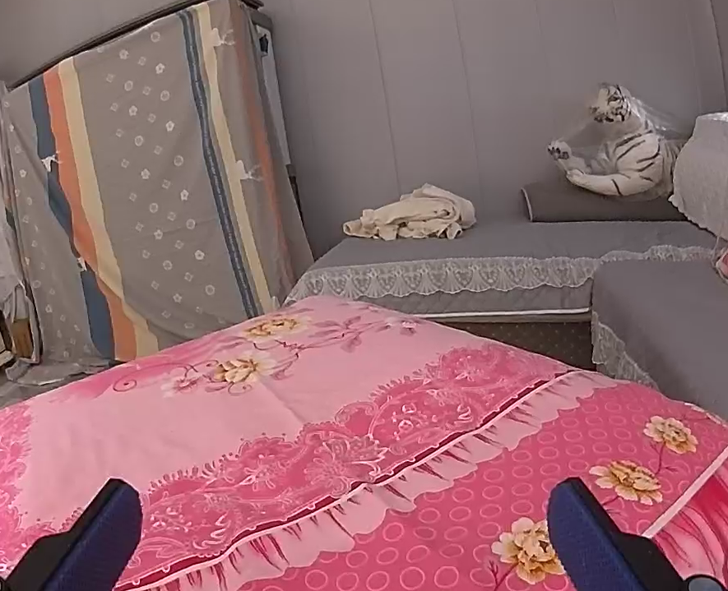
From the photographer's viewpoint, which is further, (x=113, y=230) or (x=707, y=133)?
(x=113, y=230)

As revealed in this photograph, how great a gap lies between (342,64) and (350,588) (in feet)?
7.972

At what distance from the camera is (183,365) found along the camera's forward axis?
0.671 m

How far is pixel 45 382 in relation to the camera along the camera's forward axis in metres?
2.253

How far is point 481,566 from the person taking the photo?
25.4cm

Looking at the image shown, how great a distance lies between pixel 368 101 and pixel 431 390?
2115mm

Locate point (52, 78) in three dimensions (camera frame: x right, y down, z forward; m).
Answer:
(-1.578, -1.159, 2.071)

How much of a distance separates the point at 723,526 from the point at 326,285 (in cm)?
143.0

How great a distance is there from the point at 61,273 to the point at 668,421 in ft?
9.039

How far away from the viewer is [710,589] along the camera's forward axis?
0.195 ft

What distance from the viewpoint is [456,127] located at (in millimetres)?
2292

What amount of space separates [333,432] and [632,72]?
7.860 feet

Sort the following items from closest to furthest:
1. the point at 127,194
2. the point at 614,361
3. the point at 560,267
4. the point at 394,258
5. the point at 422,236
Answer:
1. the point at 614,361
2. the point at 560,267
3. the point at 394,258
4. the point at 422,236
5. the point at 127,194

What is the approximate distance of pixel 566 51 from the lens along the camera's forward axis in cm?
207.5

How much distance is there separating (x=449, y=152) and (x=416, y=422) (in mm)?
2079

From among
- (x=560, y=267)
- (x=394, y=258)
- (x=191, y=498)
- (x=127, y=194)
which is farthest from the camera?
(x=127, y=194)

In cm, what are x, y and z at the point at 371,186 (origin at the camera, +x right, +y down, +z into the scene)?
(3.8, -53.7, 244.6)

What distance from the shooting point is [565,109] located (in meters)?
2.156

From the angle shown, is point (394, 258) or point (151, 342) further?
point (151, 342)

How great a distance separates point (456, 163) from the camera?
2337 millimetres

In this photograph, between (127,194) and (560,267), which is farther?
(127,194)

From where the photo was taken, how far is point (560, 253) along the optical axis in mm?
1524

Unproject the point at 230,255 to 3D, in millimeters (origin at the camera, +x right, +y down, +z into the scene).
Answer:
(-578, -181, 2150)
